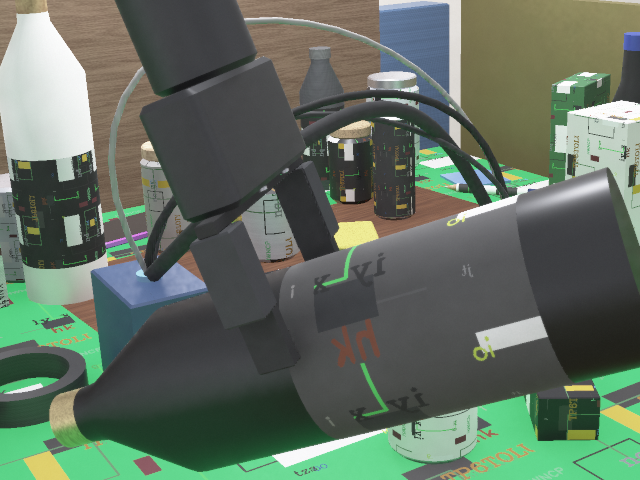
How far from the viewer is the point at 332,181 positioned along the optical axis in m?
1.338

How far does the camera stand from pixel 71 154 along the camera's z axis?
39.49 inches

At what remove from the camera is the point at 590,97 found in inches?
46.24

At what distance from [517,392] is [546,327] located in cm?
4.3

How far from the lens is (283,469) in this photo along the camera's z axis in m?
0.723

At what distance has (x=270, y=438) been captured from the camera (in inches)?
18.56

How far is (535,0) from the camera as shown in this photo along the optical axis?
1.449 meters

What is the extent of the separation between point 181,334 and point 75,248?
581 mm

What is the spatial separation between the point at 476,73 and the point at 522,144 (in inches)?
5.75

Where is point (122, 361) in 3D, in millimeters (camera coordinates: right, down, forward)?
(-99, 61, 502)

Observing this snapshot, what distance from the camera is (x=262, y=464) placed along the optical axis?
0.731 metres

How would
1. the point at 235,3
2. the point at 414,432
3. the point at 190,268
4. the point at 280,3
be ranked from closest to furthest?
1. the point at 235,3
2. the point at 414,432
3. the point at 190,268
4. the point at 280,3

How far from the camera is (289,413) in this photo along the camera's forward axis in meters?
0.458

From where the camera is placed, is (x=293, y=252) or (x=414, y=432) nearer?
(x=414, y=432)

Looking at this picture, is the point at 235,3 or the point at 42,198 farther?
the point at 42,198

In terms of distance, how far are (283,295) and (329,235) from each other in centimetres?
7.0

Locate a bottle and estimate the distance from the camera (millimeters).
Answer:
(51,160), 995 millimeters

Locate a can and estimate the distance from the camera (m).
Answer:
(393, 171), 1.242 m

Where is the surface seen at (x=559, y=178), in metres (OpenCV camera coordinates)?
(0.288, -0.074, 1.203)
